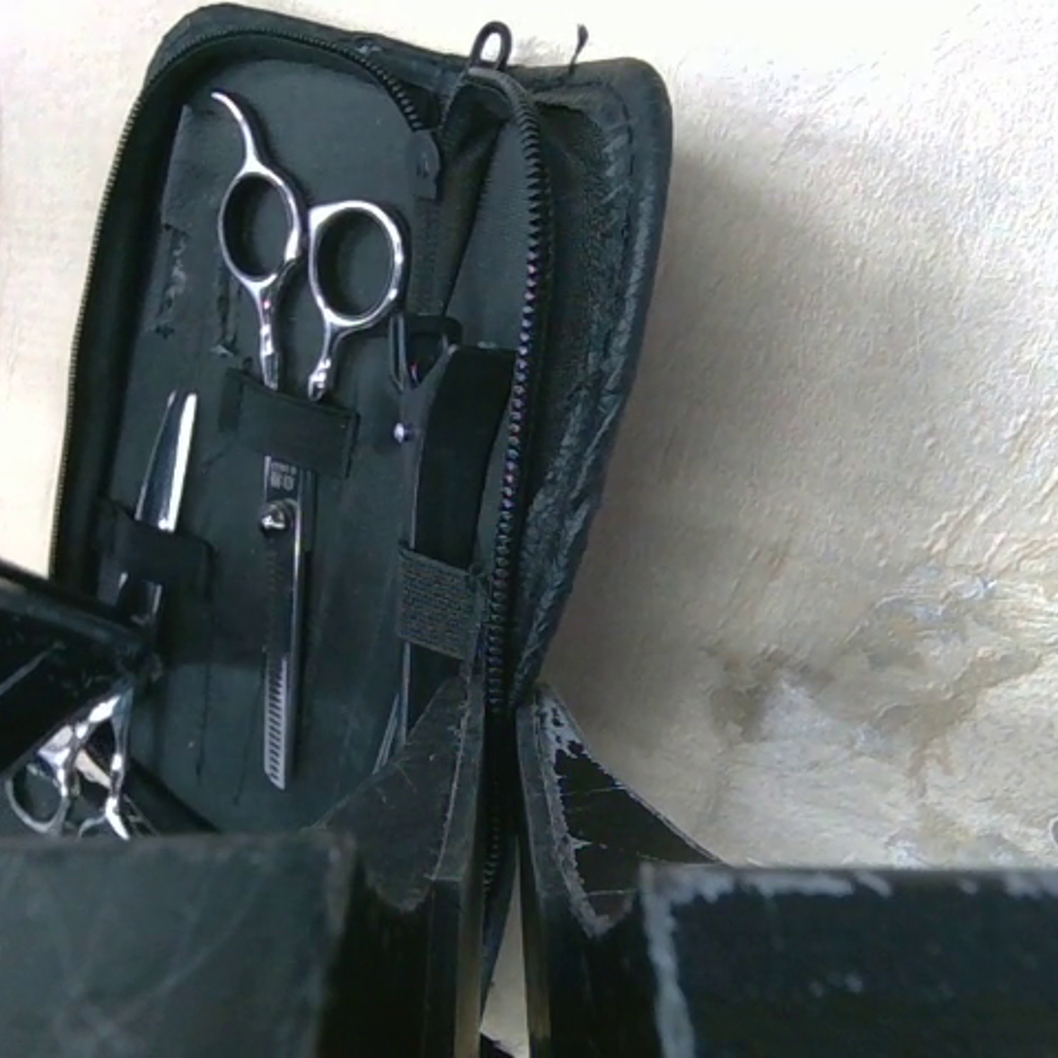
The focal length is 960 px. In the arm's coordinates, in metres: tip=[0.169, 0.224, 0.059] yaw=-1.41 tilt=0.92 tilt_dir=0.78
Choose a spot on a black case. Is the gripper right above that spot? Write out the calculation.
Black case: pixel (510, 155)
Going straight down, the gripper lands at: (659, 654)
Error right in the image ≈ -0.017 m
Error up in the image ≈ 0.091 m
Image right, in the arm's axes = (cos(yaw), sin(yaw)) = (cos(-1.41), sin(-1.41)) = (0.160, -0.987)
Image up, in the arm's axes = (-sin(yaw), cos(yaw)) = (0.987, 0.160)
Move = error right × image right + error up × image up = -0.017 × (0.160, -0.987) + 0.091 × (0.987, 0.160) = (0.087, 0.031) m
New position = tip + move = (0.169, 0.224) + (0.087, 0.031) = (0.256, 0.255) m
Length of the move = √(0.087² + 0.031²) = 0.092 m
Lined up (within 0.02 m)? 0.092 ≥ 0.02, so no
